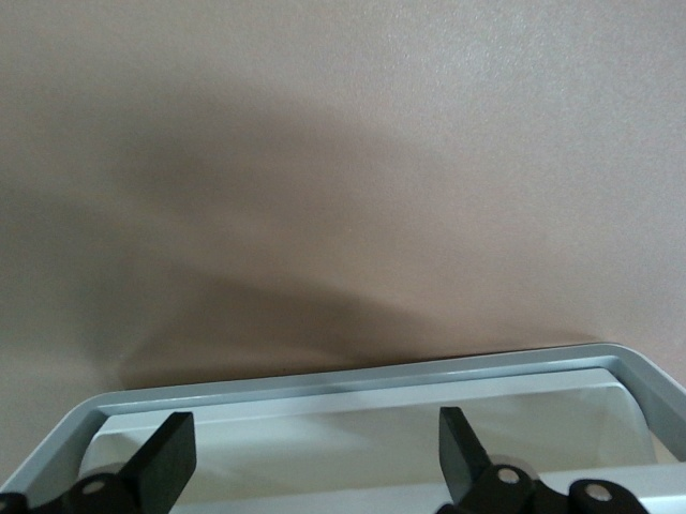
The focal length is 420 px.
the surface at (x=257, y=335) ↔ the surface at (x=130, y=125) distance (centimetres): 11.1
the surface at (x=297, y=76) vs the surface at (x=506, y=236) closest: surface at (x=297, y=76)
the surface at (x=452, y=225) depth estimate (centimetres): 18.4
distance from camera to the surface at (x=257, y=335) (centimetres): 20.9
